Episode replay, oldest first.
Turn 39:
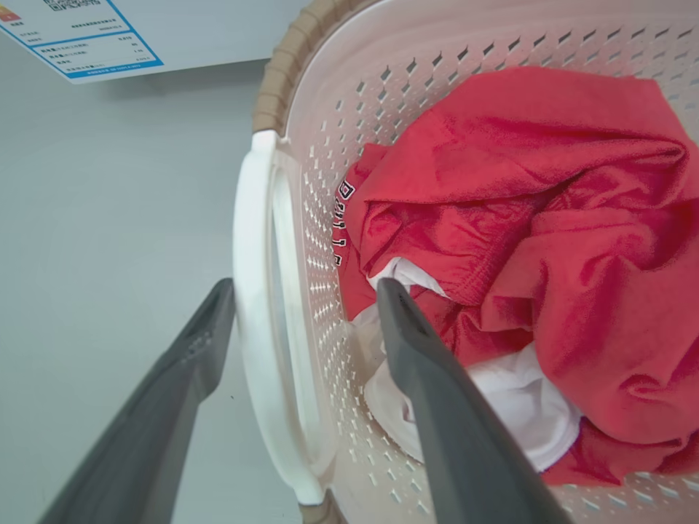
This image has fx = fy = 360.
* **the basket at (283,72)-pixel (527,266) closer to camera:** basket at (283,72)
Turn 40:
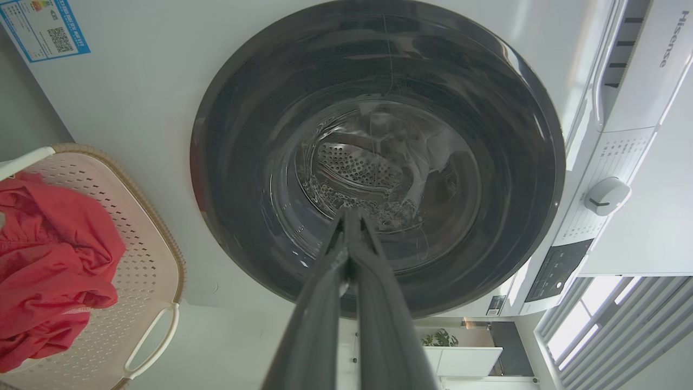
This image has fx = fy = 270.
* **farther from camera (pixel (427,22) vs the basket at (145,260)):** basket at (145,260)
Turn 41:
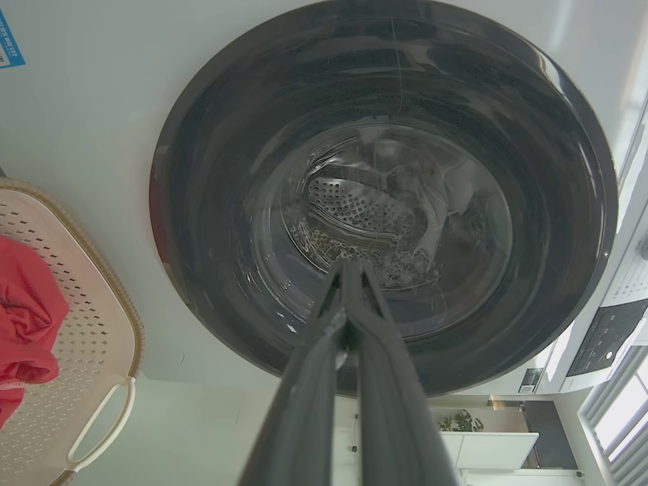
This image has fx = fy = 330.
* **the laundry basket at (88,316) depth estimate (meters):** 0.432
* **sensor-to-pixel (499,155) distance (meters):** 0.287
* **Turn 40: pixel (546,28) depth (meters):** 0.252
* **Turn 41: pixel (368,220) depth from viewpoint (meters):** 0.398
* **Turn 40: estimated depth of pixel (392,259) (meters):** 0.458
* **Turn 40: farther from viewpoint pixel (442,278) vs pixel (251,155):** pixel (442,278)
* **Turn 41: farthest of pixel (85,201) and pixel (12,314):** pixel (85,201)
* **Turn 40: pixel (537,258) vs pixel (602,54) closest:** pixel (602,54)
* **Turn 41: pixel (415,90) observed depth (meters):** 0.270
